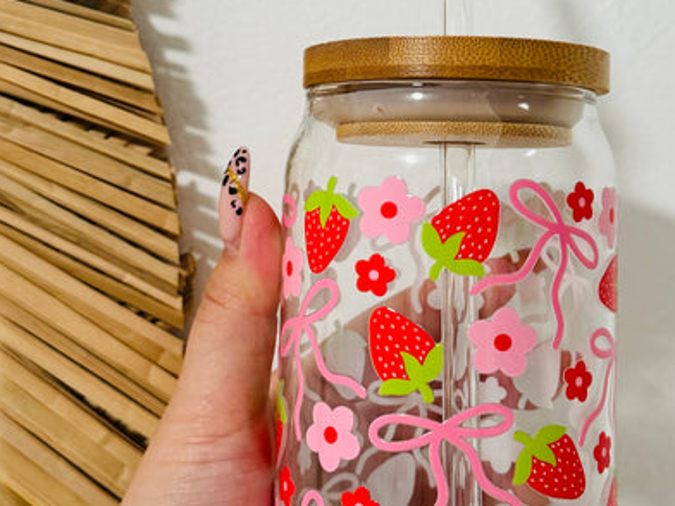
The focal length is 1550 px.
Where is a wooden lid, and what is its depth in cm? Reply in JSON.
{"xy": [457, 62], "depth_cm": 32.7}
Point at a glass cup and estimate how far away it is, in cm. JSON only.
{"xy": [450, 382], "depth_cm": 35.2}
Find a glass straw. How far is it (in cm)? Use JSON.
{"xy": [453, 288], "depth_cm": 36.6}
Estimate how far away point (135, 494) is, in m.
0.39
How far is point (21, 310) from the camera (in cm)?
39.7
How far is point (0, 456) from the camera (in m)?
0.39
